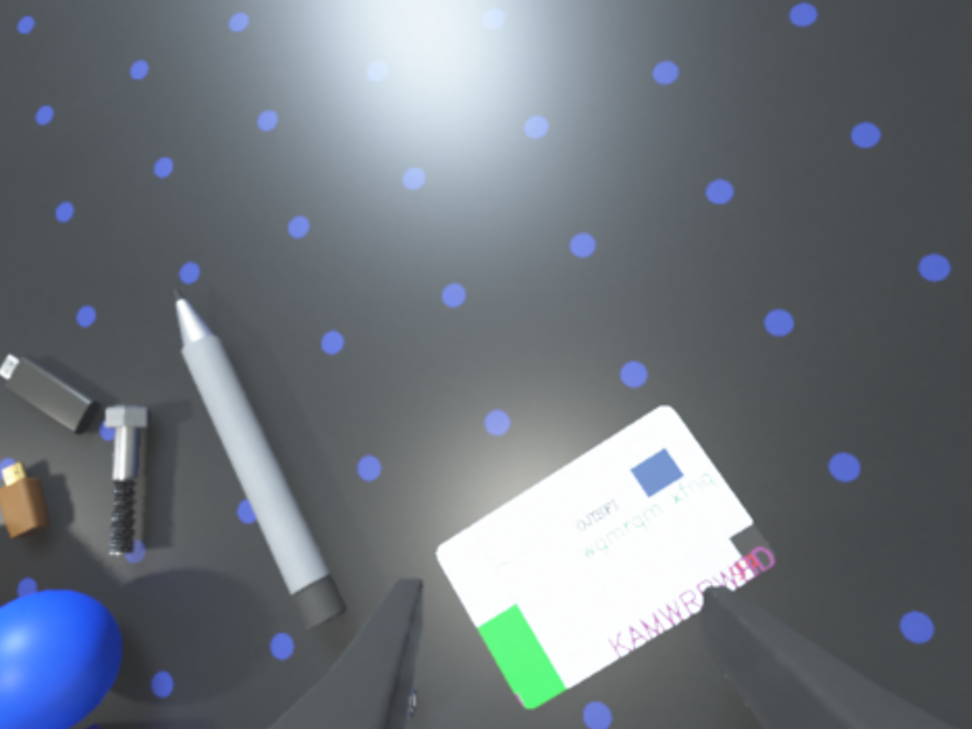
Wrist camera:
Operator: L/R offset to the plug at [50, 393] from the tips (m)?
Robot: Probably 0.176 metres left.
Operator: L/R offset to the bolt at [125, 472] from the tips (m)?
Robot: Probably 0.140 metres left.
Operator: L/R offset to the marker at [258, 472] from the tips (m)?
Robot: Probably 0.090 metres left.
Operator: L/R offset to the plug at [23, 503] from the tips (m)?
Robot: Probably 0.180 metres left.
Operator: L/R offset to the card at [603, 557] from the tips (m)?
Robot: Probably 0.018 metres right.
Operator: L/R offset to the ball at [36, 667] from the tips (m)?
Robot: Probably 0.145 metres left.
